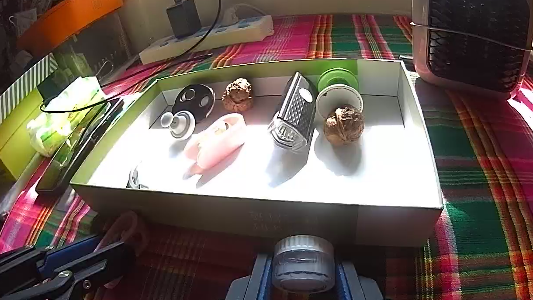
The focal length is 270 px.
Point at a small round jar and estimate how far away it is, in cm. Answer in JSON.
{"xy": [303, 267], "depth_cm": 10.4}
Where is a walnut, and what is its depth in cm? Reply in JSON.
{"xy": [344, 125], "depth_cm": 16.7}
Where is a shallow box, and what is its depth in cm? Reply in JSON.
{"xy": [373, 190], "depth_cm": 15.6}
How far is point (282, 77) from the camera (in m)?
0.221
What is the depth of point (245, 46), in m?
0.358
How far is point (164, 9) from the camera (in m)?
0.440
